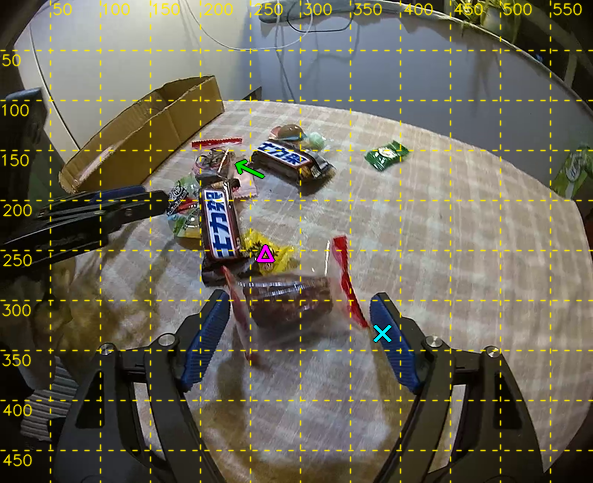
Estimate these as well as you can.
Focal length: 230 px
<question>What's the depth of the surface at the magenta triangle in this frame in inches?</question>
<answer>6.0 inches.</answer>
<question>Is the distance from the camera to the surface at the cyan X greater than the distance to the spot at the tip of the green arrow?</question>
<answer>No.</answer>
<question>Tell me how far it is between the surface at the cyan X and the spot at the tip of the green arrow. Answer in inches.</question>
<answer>7.9 inches.</answer>
